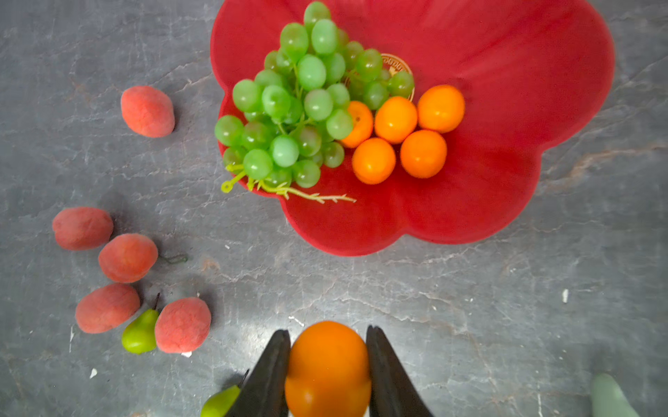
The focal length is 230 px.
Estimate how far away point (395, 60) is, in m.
0.200
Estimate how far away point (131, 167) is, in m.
0.253
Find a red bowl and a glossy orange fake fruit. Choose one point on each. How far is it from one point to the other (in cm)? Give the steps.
Red bowl: pixel (525, 55), depth ~ 15.3 cm
Glossy orange fake fruit: pixel (395, 125), depth ~ 17.1 cm
Gap in the image plane ~ 8.8 cm
Depth gap = 17.1 - 15.3 = 1.8 cm
Distance = sqrt(gap in the image plane**2 + depth gap**2) = sqrt(8.8**2 + 1.8**2) = 9.0 cm
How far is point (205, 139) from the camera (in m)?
0.236
